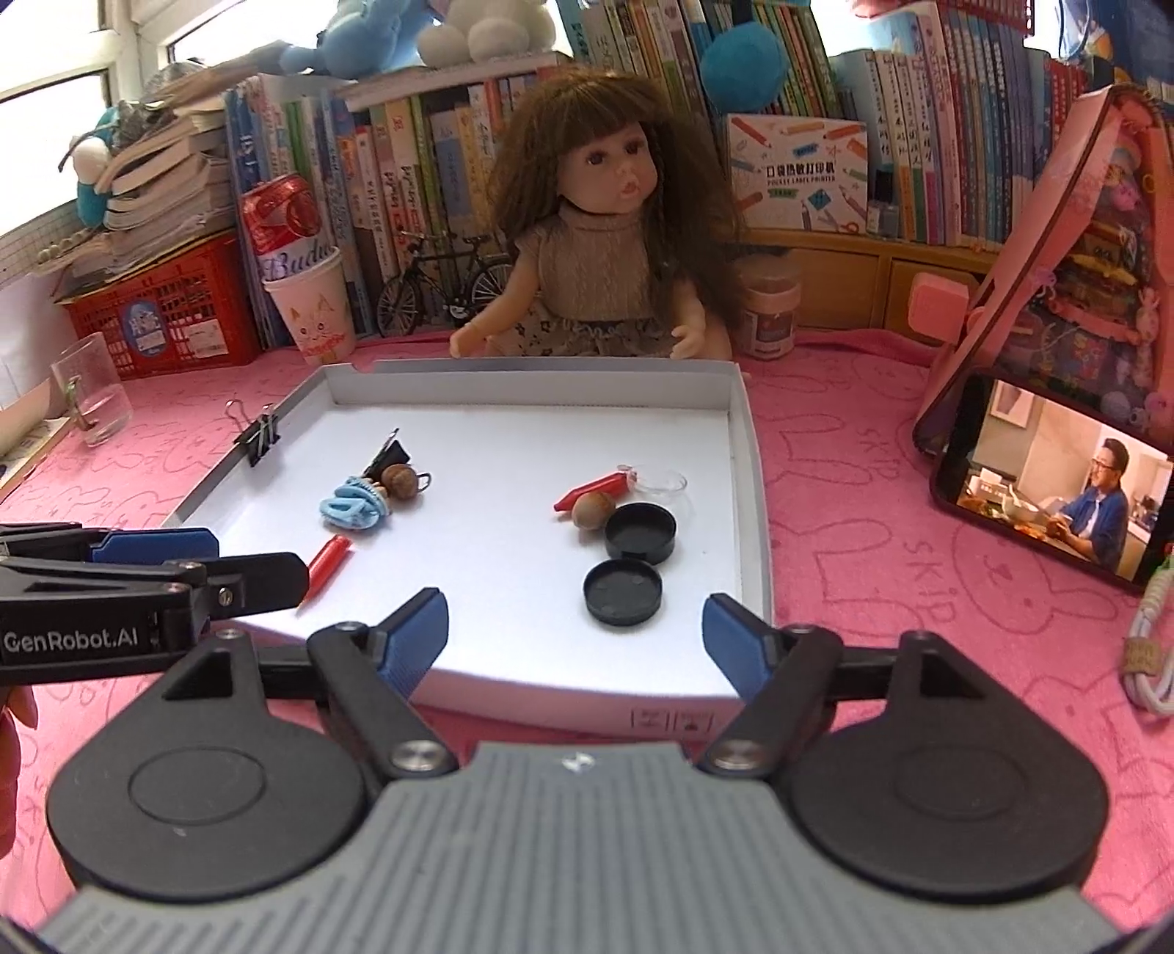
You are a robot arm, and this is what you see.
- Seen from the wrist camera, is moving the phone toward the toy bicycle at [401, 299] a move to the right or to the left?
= left
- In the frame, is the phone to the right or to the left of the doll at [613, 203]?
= right
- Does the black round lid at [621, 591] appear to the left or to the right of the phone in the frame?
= left
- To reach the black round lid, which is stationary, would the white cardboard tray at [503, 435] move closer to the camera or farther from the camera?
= closer
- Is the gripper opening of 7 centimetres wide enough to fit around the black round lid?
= Yes.
